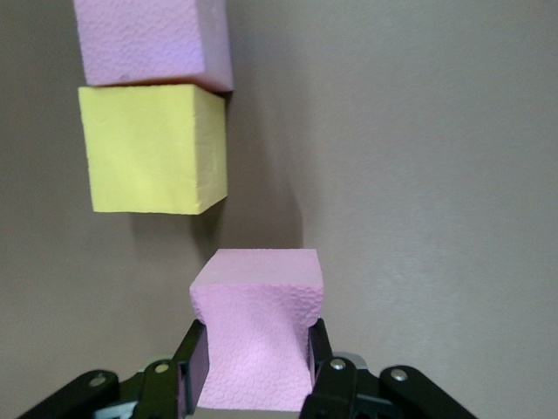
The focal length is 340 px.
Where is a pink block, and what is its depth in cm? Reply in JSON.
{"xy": [142, 41], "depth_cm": 15.6}
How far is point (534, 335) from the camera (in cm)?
22.8
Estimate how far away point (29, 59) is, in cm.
22.5
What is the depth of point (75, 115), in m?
0.23
